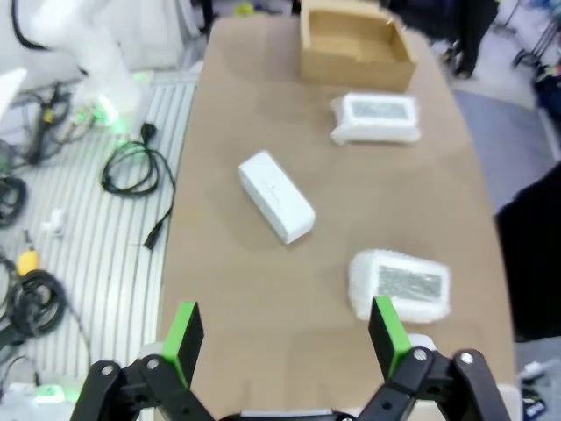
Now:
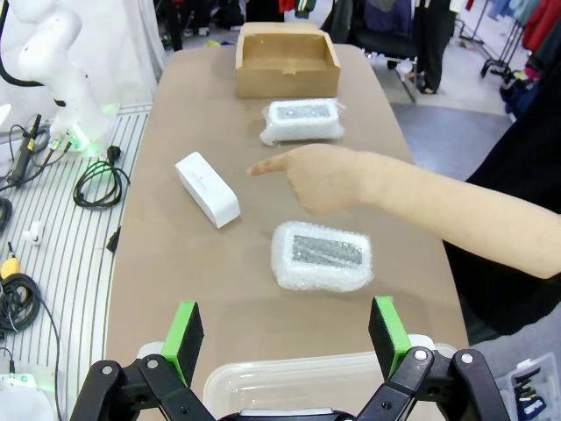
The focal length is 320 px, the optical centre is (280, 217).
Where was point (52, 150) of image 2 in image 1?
[74, 124]
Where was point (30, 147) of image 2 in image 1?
[47, 119]
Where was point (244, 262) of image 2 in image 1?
[315, 284]
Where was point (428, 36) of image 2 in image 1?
[469, 21]
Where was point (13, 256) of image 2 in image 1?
[32, 248]
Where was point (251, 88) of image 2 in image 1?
[315, 72]
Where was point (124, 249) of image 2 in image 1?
[174, 257]
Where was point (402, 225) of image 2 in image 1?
[471, 249]
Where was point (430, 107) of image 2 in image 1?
[464, 93]
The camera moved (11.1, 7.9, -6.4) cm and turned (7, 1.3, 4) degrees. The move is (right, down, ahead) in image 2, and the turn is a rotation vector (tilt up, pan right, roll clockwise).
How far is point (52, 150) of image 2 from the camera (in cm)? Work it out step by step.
Same point in image 1: (74, 124)
Lens distortion: too large to triangulate
Estimated depth ~ 74.5 cm
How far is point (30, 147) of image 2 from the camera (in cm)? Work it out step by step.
Same point in image 1: (47, 119)
Lens distortion: too large to triangulate
Estimated depth ~ 76.9 cm
